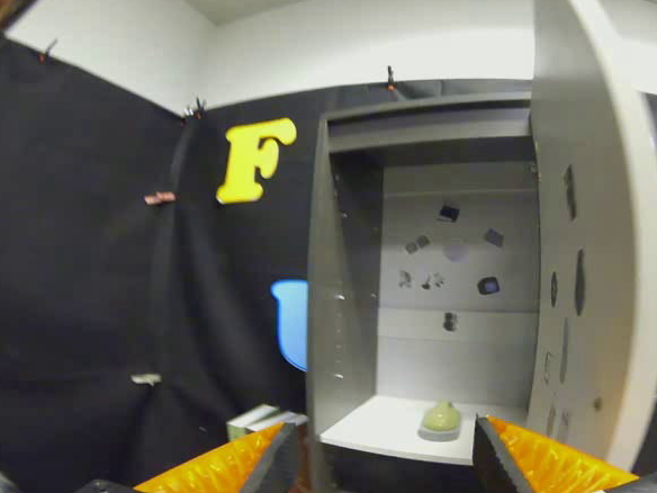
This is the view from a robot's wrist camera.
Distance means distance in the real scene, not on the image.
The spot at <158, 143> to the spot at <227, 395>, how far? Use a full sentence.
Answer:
The distance from the spot at <158, 143> to the spot at <227, 395> is 99.5 cm.
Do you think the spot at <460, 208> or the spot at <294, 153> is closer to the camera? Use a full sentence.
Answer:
In this photo, of the spot at <460, 208> and the spot at <294, 153>, the one closer to the camera is the spot at <460, 208>.
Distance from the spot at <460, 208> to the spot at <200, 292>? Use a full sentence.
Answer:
The vector from the spot at <200, 292> to the spot at <460, 208> has a length of 80.7 cm.
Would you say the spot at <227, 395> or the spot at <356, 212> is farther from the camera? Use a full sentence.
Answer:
Measured from the camera, the farther of the spot at <227, 395> and the spot at <356, 212> is the spot at <227, 395>.
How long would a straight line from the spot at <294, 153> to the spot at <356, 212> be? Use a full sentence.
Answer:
From the spot at <294, 153> to the spot at <356, 212> it is 44.1 cm.
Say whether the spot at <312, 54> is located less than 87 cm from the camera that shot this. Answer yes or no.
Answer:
no
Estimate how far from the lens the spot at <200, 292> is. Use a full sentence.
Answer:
Seen from the camera, the spot at <200, 292> lies at a depth of 109.9 cm.
